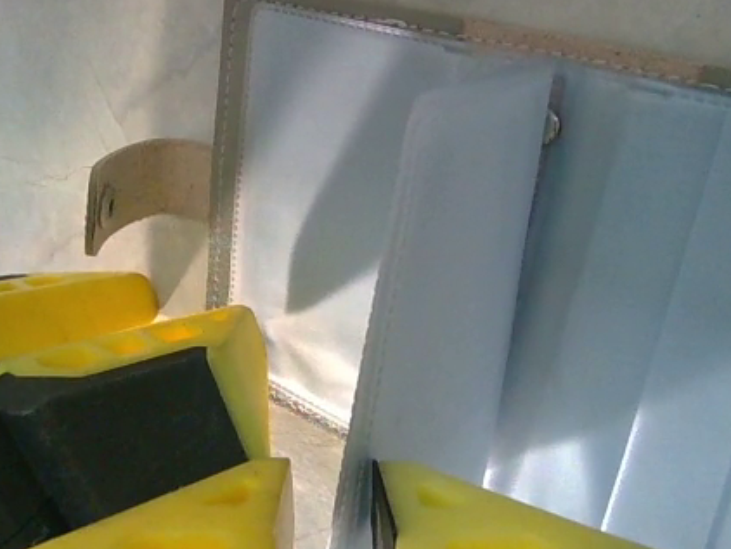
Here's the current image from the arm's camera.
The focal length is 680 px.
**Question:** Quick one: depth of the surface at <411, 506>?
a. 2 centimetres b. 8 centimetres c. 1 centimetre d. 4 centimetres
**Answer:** b.

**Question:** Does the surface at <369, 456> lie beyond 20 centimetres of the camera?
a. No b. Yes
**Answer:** a.

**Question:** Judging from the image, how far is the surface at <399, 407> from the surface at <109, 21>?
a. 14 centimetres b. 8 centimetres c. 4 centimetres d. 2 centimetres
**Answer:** a.

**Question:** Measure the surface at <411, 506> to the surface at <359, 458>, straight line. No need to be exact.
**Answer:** 2 centimetres

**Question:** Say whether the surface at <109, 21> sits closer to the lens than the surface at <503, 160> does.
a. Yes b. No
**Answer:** b.

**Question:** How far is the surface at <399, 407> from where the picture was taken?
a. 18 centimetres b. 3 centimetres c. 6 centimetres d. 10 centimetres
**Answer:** d.

